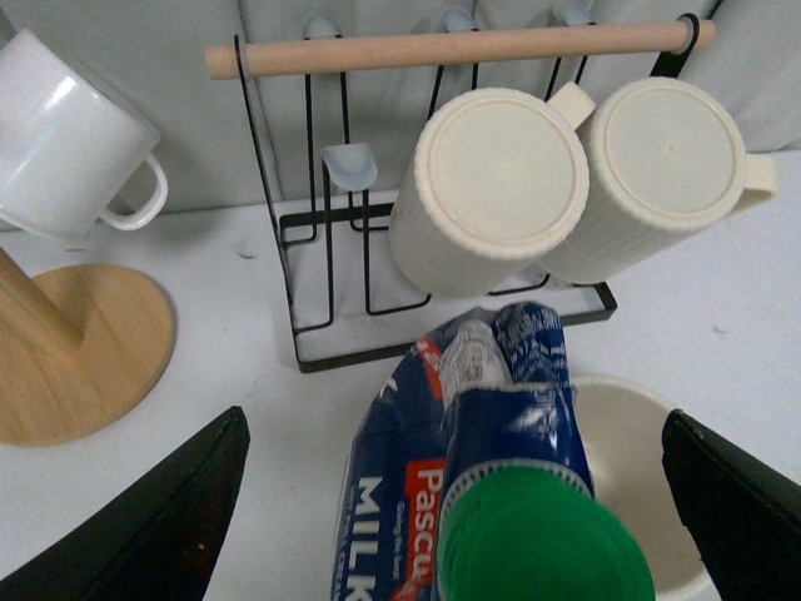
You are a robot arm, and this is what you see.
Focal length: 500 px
how far should the hand go to the side and up or down to be in front of the small white glossy mug at (69, 139)
Give it in centimetres.
=> Left by 15cm; up by 3cm
find the forward offset of the small white glossy mug at (69, 139) from the fingertips along the gripper's pointing direction
Give it in centimetres.
=> 14cm
How far off is the green cap at (545, 551) from the hand's fingertips (centimetres)?
=> 3cm
